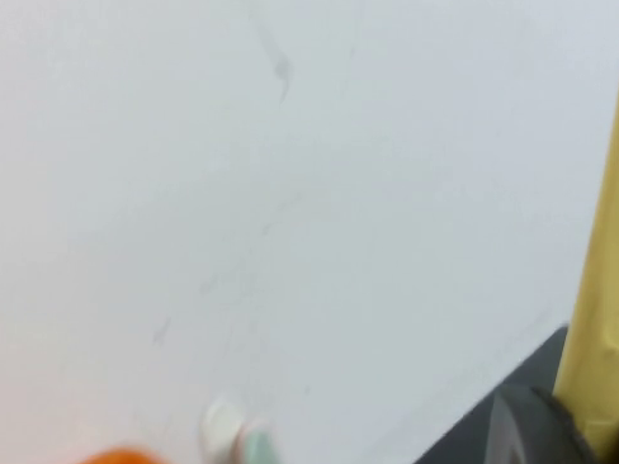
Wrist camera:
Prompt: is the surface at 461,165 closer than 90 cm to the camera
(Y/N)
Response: Y

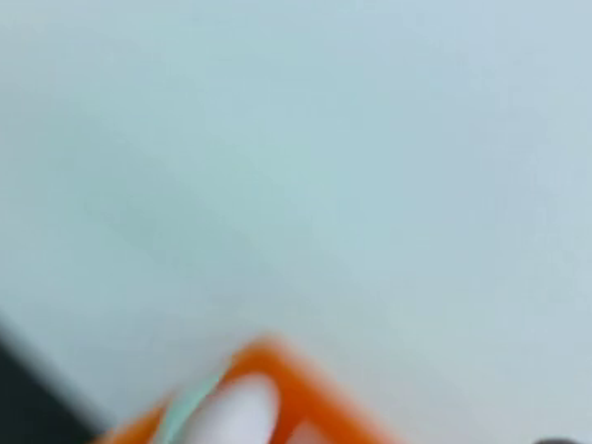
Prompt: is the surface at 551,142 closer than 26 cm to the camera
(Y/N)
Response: N

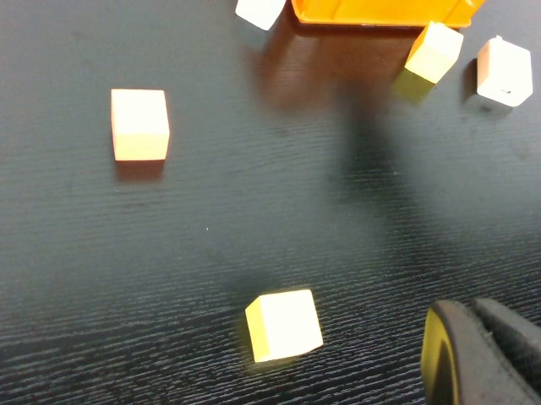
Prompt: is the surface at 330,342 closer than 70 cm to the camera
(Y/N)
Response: Y

